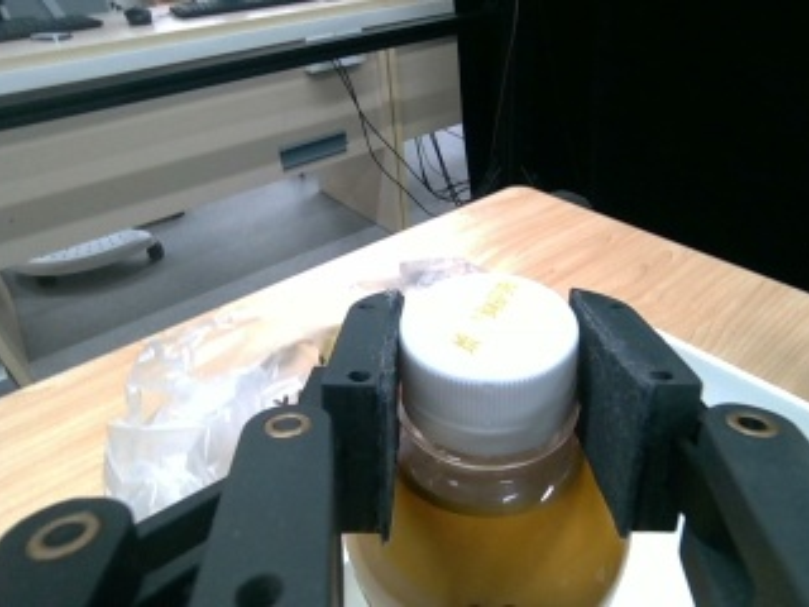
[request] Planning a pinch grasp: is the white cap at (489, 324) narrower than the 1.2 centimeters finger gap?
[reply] nope
